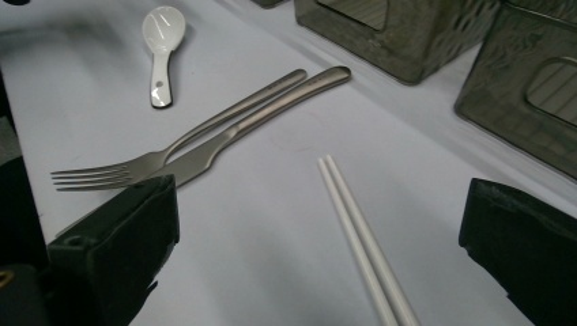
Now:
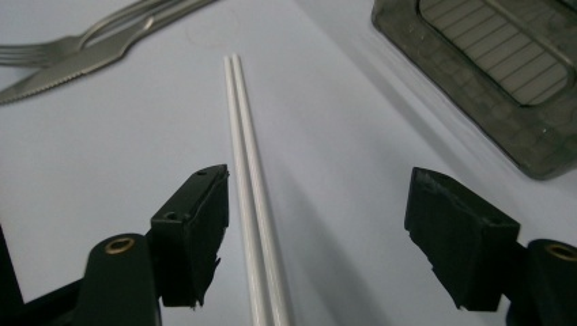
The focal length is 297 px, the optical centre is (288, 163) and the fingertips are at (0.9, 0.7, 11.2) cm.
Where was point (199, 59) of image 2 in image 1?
[291, 163]
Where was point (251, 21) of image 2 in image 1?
[334, 121]
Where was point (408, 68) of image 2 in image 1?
[512, 153]
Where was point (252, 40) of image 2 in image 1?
[341, 139]
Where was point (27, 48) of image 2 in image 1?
[111, 168]
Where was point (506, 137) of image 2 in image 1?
out of view
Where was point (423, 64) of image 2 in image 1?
[530, 147]
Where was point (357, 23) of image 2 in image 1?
[441, 115]
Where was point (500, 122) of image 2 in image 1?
out of view
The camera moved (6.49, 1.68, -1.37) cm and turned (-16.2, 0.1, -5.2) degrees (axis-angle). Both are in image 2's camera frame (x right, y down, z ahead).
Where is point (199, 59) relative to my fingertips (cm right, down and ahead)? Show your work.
Match in image 1: (291, 163)
Lens distortion: small
With the camera's turn undone = (291, 163) rotated by (16.2, -0.1, 5.2) degrees = (295, 77)
Disparity in x = 295 - 199 = 96 px
Pixels from centre = 295 - 288 = 7 px
Depth = (focal length · move right - pixels from centre · move ahead) / disparity = (297 · 6.49 - 7 · (-1.37)) / 96 = (1927.53 - (-9.59)) / 96 = 1937.12 / 96 = 20.2 cm
Right of the camera = (x - centre x) · depth / focal length = (199 - 288) · 20.2 / 297 = -6.1 cm
Down from the camera = (y - centre y) · depth / focal length = (59 - 163) · 20.2 / 297 = -7.1 cm
From the fingertips = (right, down, depth) - fingertips = (-6.1, -7.1, 20.2) - (0.9, 0.7, 11.2) = (-7.0, -7.8, 9.0) cm
Between the fingers? no
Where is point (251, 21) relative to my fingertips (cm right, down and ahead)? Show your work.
Match in image 1: (334, 121)
Lens distortion: small
With the camera's turn undone = (334, 121) rotated by (16.2, -0.1, 5.2) degrees = (345, 34)
Disparity in x = 345 - 251 = 94 px
Pixels from centre = 345 - 288 = 57 px
Depth = (focal length · move right - pixels from centre · move ahead) / disparity = (297 · 6.49 - 57 · (-1.37)) / 94 = (1927.53 - (-78.09)) / 94 = 2005.62 / 94 = 21.3 cm
Right of the camera = (x - centre x) · depth / focal length = (251 - 288) · 21.3 / 297 = -2.7 cm
Down from the camera = (y - centre y) · depth / focal length = (21 - 163) · 21.3 / 297 = -10.2 cm
From the fingertips = (right, down, depth) - fingertips = (-2.7, -10.2, 21.3) - (0.9, 0.7, 11.2) = (-3.6, -10.9, 10.1) cm
Between the fingers? no
